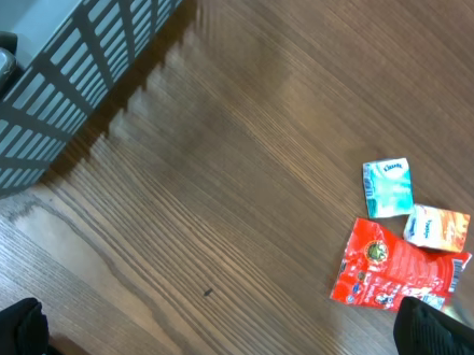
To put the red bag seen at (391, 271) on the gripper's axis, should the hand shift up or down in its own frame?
down
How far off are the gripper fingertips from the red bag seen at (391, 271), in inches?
about 17.0 in
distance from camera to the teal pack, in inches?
about 17.2 in
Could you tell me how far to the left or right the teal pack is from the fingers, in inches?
8.2 in to the right
